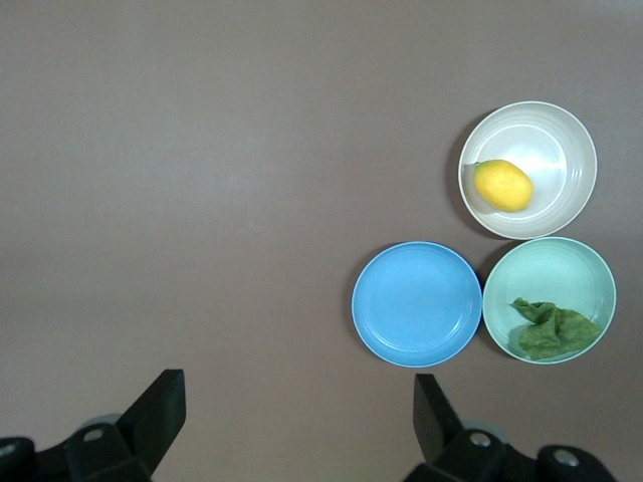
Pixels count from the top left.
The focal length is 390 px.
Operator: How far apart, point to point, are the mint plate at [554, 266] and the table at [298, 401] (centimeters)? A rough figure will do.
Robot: Looks like 46 cm.
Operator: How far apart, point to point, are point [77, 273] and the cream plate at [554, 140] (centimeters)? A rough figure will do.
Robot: Looks like 77 cm.
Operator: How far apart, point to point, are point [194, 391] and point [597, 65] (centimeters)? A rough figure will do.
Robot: Looks like 80 cm.
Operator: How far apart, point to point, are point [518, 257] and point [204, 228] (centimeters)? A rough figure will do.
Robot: Looks like 49 cm.
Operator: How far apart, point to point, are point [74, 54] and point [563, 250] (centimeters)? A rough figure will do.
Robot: Looks like 80 cm.
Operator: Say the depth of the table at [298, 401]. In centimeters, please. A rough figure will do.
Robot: That's 65 cm.
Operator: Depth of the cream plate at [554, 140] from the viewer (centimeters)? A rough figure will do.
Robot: Maybe 57 cm.
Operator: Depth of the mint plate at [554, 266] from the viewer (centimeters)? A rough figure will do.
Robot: Roughly 59 cm.
